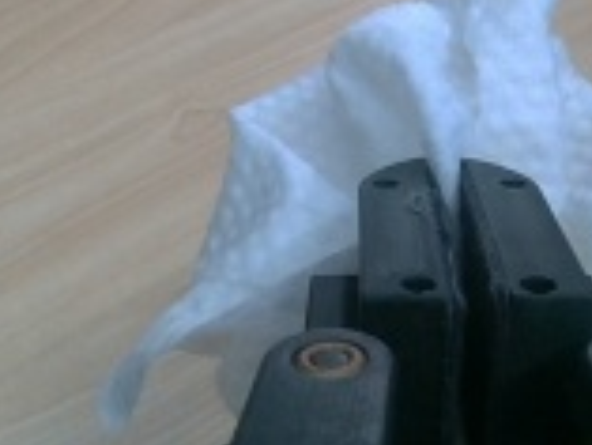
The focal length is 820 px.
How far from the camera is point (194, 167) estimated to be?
271mm

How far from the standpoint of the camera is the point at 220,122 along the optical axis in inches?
11.11

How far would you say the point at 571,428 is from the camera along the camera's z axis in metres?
0.077

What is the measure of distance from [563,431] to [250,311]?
54 mm

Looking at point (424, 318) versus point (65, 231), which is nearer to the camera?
point (424, 318)

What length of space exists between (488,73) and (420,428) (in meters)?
0.064

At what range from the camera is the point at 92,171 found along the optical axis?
0.891ft

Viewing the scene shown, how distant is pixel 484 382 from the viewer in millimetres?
80

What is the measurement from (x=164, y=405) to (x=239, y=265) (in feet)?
0.368

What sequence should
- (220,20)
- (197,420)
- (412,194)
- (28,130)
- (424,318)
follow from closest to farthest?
1. (424,318)
2. (412,194)
3. (197,420)
4. (28,130)
5. (220,20)

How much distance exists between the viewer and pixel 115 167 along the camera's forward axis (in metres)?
0.272

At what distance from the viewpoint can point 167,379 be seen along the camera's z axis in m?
0.229

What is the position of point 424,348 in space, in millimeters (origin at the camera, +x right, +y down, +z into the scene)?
(13, 12, 80)

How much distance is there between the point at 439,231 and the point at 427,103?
0.033m

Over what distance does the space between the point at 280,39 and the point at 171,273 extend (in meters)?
0.105

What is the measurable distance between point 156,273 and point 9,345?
4.5cm

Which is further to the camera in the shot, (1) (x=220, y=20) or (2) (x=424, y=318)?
(1) (x=220, y=20)

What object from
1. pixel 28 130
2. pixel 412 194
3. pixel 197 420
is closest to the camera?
pixel 412 194

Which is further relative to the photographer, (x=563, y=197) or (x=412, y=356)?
(x=563, y=197)

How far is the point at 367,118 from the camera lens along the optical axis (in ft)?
0.431

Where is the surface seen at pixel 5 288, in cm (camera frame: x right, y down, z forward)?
(-8.4, 1.9, 24.7)

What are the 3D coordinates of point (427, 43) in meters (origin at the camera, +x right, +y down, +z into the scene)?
(0.021, -0.028, 0.127)

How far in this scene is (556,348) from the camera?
7.6cm
